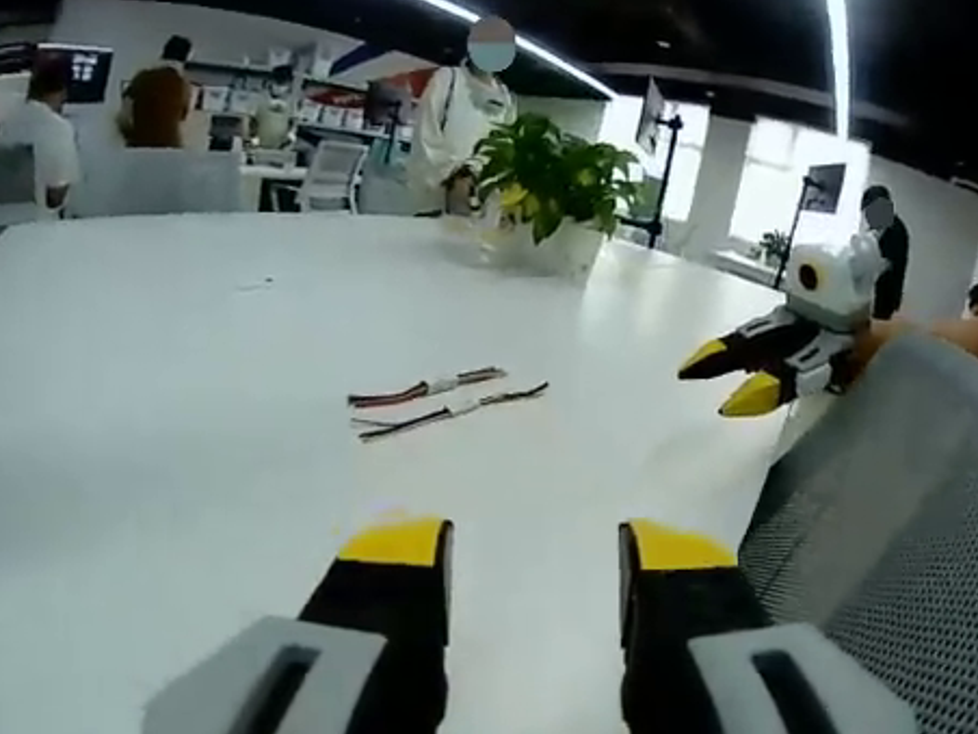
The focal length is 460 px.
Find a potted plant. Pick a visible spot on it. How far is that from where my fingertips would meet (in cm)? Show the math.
Where the fingertips would meet: pixel (531, 485), depth ≈ 12.4 cm
Potted plant: pixel (559, 189), depth ≈ 86.2 cm
Forward = object depth − fingertip depth = 86.2 − 12.4 = 73.8 cm
Right of the fingertips ≈ 3.9 cm
Down from the fingertips ≈ -28.0 cm
Distance = √(forward² + right² + down²) = √(73.8² + 3.9² + (-28.0)²) = 79.0 cm
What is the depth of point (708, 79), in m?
4.637
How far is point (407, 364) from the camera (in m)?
0.407
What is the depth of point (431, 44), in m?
5.353
